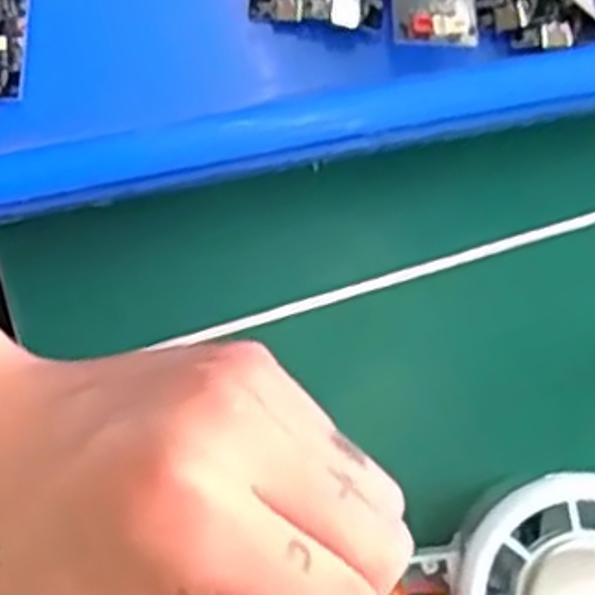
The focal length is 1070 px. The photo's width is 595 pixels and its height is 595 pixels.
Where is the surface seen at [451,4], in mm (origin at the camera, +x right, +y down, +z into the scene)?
(42, -80, 291)

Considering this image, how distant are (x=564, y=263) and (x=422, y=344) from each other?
0.05 meters

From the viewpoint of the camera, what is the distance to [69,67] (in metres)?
0.30

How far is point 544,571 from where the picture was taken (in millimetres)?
253

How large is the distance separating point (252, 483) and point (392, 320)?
0.11 m

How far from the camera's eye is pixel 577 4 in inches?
11.61

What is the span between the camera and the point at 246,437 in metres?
0.23

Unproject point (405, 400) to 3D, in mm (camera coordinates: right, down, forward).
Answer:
(32, 31, 325)

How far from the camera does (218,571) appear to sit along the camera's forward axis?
0.709ft

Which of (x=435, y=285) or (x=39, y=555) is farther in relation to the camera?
(x=435, y=285)

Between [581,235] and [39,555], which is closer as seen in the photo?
[39,555]

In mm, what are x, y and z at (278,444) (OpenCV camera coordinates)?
(-4, 31, 231)

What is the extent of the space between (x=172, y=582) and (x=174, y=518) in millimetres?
15

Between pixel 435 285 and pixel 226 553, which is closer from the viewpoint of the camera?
pixel 226 553

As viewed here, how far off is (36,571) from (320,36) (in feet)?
0.54

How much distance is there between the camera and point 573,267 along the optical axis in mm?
324

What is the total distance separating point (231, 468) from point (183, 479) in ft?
0.04

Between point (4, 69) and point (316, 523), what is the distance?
15.3 cm

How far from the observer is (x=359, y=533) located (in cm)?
23.3

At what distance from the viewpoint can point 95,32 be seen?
11.88 inches

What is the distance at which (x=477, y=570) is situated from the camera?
0.838ft
